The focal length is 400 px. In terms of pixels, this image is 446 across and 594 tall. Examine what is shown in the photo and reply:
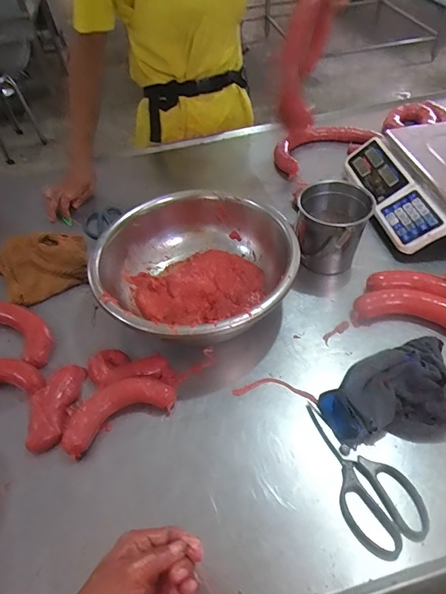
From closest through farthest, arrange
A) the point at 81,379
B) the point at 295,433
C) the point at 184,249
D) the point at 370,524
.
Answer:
the point at 370,524 < the point at 295,433 < the point at 81,379 < the point at 184,249

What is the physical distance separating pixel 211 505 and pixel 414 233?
607 mm

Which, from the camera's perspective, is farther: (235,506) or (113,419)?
(113,419)

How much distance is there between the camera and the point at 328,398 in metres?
0.601

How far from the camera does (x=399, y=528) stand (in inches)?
19.33

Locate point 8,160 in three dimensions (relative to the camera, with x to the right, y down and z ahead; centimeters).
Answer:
(-109.3, -69.8, 205.1)

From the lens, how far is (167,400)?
604 millimetres

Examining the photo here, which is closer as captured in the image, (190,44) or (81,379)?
(81,379)

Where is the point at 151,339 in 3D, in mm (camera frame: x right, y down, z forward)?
(-155, 93, 868)

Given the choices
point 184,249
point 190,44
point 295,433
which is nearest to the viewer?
point 295,433

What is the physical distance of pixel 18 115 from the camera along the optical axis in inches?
94.38

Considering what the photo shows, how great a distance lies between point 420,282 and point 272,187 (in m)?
0.457

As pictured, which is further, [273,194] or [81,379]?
[273,194]

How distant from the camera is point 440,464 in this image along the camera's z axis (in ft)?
1.786

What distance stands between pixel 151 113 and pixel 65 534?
959 mm

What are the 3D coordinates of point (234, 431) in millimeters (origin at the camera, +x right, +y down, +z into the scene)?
(16, 191, 571)

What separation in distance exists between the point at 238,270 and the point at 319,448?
1.126ft

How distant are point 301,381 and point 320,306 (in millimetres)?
162

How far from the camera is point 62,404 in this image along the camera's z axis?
614 mm

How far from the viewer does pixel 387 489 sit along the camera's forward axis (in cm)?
51.8

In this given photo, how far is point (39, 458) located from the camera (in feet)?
1.885

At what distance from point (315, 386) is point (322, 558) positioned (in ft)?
0.756

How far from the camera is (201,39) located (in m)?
0.926
